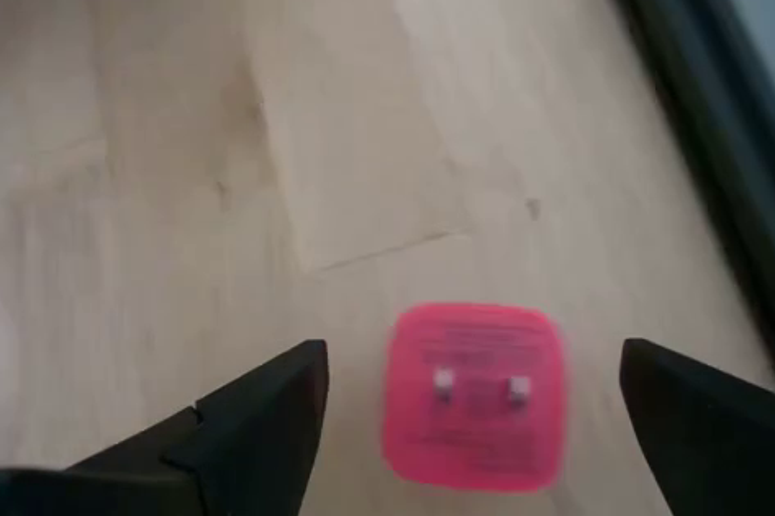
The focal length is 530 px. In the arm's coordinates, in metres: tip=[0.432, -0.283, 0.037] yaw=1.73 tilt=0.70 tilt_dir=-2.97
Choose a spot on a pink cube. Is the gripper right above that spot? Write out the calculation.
Pink cube: pixel (475, 393)
Going straight down, the gripper lands at: (472, 358)
Error right in the picture ≈ 0.000 m
Error up in the picture ≈ -0.008 m
Picture right, in the arm's axes = (cos(yaw), sin(yaw)) = (cos(1.73), sin(1.73)) = (-0.159, 0.987)
Picture up, in the arm's axes = (-sin(yaw), cos(yaw)) = (-0.987, -0.159)
Move = error right · picture right + error up · picture up = 0.000 · (-0.159, 0.987) + (-0.008) · (-0.987, -0.159) = (0.008, 0.001) m
New position = tip + move = (0.432, -0.283) + (0.008, 0.001) = (0.440, -0.282) m
Distance to move = √(0.008² + 0.001²) = 0.008 m
Lined up (within 0.02 m)? 0.008 < 0.02, so yes
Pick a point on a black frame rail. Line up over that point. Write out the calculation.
Black frame rail: pixel (747, 185)
Going straight down, the gripper lands at: (472, 358)
Error right in the picture ≈ 0.071 m
Error up in the picture ≈ 0.045 m
Picture right, in the arm's axes = (cos(yaw), sin(yaw)) = (cos(1.73), sin(1.73)) = (-0.159, 0.987)
Picture up, in the arm's axes = (-sin(yaw), cos(yaw)) = (-0.987, -0.159)
Move = error right · picture right + error up · picture up = 0.071 · (-0.159, 0.987) + 0.045 · (-0.987, -0.159) = (-0.056, 0.063) m
New position = tip + move = (0.432, -0.283) + (-0.056, 0.063) = (0.376, -0.220) m
Distance to move = √((-0.056)² + 0.063²) = 0.084 m
Lined up before moving (within 0.02 m)? 0.084 ≥ 0.02, so no
